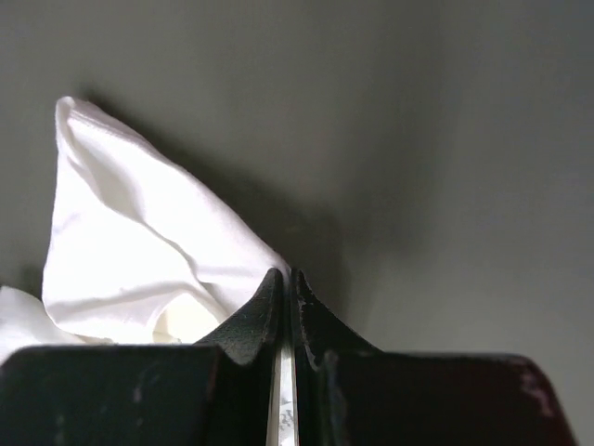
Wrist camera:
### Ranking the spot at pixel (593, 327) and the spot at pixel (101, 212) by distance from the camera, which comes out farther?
spot at pixel (101, 212)

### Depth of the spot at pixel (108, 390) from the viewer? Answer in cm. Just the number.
3.1

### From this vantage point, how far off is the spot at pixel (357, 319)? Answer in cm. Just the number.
16.8

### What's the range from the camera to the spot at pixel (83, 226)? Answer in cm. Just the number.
16.0

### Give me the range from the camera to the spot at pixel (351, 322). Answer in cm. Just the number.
17.1

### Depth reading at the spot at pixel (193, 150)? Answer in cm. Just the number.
16.2

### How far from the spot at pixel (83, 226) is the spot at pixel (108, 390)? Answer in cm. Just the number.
15.2

